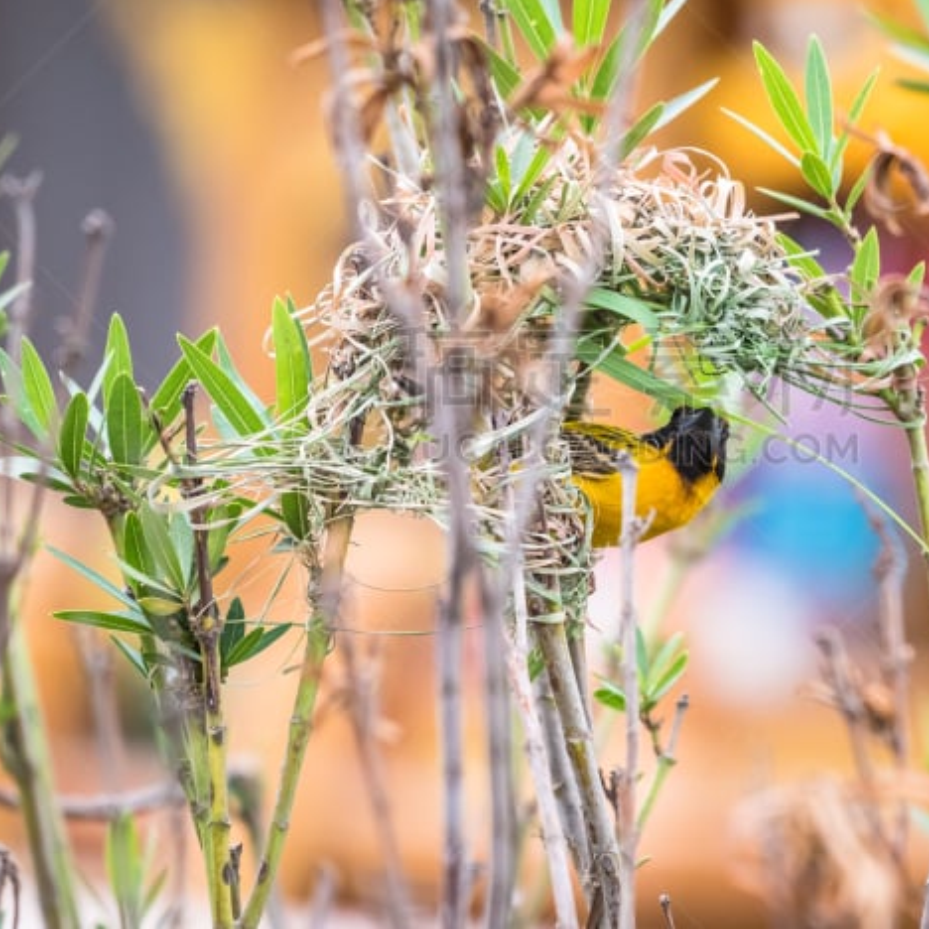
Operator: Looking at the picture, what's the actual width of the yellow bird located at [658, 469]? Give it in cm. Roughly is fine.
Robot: 5
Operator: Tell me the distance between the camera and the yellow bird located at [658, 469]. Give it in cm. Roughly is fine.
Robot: 113
